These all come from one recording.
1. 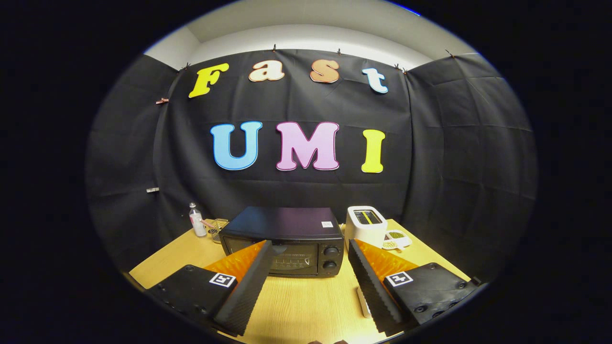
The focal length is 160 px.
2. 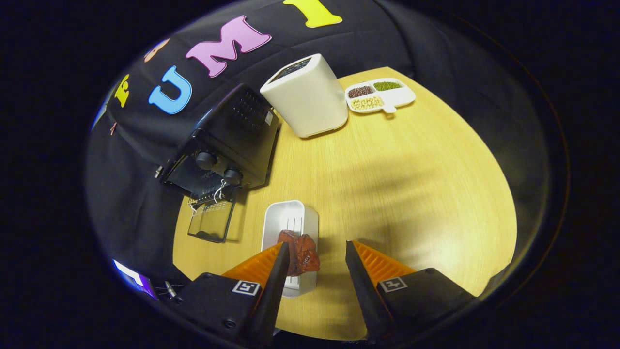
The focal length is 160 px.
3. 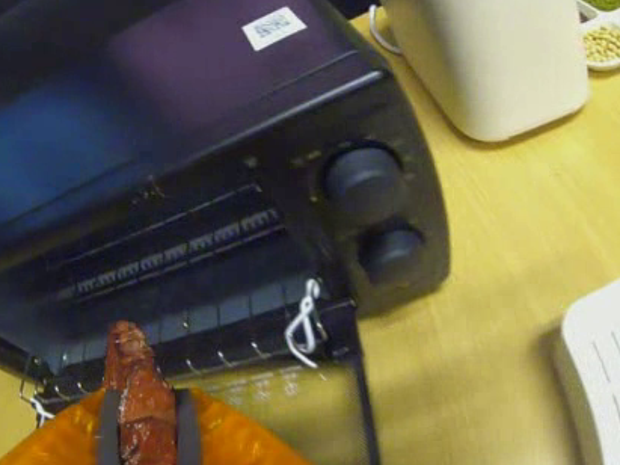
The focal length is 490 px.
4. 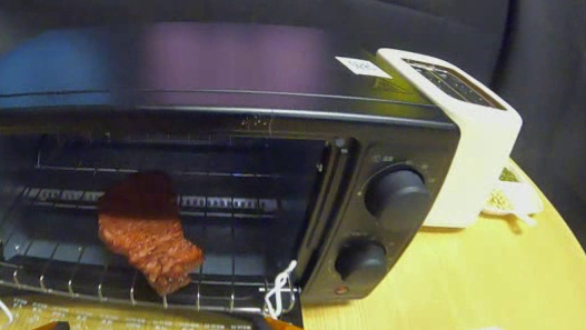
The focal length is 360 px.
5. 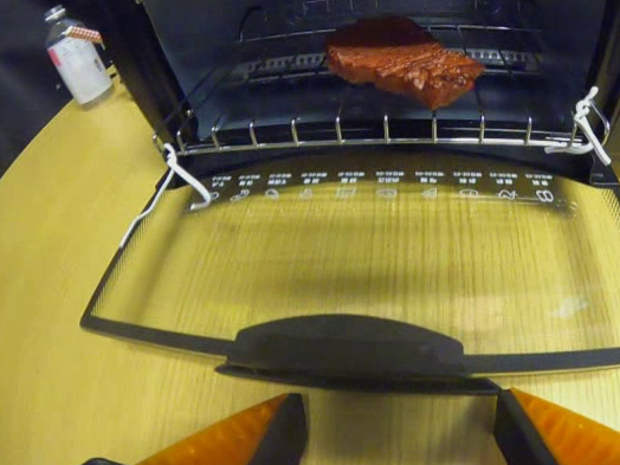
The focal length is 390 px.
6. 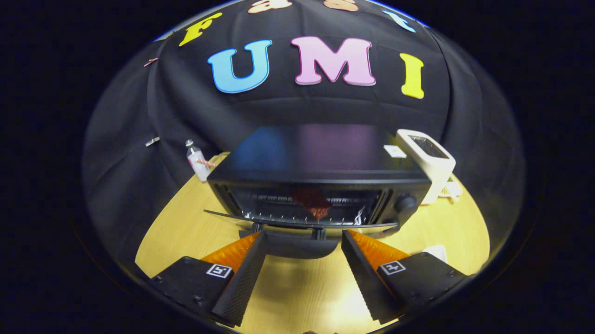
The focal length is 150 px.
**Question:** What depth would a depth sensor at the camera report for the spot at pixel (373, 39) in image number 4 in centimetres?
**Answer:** 72.4 centimetres

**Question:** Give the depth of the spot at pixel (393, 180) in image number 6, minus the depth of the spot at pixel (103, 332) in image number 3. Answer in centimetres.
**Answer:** -21.4 centimetres

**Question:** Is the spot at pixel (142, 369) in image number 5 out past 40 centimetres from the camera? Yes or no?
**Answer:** no

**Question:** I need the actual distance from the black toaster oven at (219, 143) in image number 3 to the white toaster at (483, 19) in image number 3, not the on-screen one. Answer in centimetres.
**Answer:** 21.5 centimetres

